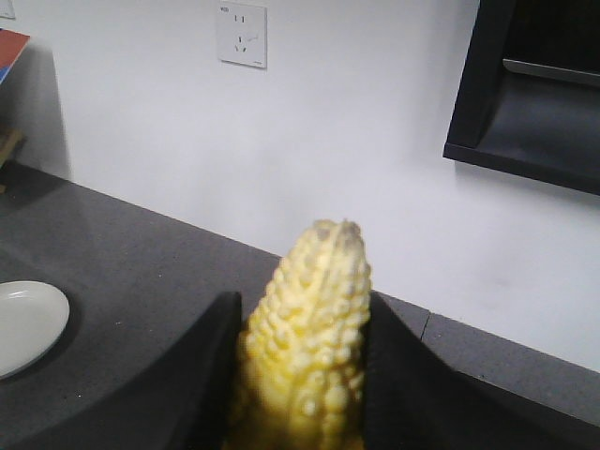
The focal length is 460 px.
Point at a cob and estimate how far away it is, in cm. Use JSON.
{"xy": [298, 380], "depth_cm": 8.3}
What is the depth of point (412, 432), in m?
0.065
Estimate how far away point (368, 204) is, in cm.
76.2
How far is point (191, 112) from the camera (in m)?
0.834
